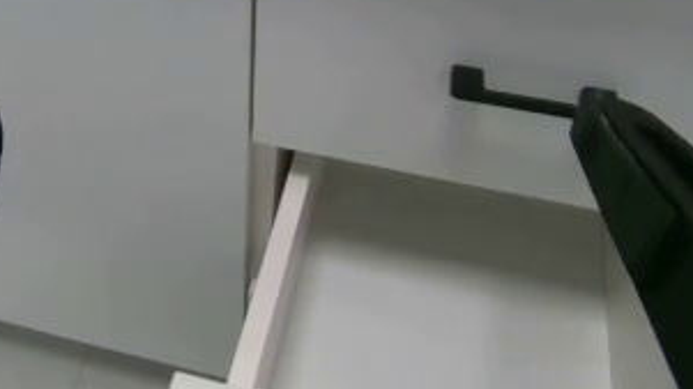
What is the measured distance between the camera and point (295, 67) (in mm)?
530

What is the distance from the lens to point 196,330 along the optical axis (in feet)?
2.710

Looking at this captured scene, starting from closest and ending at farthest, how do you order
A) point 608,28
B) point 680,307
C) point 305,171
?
point 680,307 < point 608,28 < point 305,171

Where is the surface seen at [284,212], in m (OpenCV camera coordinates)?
(-0.051, 0.015, 0.599)

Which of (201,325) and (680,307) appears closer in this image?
(680,307)

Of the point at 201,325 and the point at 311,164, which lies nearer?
the point at 311,164

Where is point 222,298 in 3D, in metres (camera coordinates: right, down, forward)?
(-0.129, 0.106, 0.767)

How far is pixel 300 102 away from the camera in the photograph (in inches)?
21.78

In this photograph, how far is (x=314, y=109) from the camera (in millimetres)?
557

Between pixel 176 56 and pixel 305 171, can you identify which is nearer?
pixel 176 56

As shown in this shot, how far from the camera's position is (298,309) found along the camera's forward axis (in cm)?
69.8

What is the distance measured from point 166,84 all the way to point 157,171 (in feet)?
0.342

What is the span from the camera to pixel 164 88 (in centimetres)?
56.3

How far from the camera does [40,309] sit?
2.828ft

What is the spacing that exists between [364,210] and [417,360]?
162 millimetres

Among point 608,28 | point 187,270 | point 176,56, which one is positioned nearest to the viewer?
point 608,28

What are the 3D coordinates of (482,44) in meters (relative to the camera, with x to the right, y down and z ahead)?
(0.085, -0.096, 0.496)

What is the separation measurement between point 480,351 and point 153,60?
0.384m

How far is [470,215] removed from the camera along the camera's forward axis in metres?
0.786

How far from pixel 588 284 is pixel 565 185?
0.214m

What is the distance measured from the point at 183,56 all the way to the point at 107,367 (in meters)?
0.598

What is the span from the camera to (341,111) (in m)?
0.555
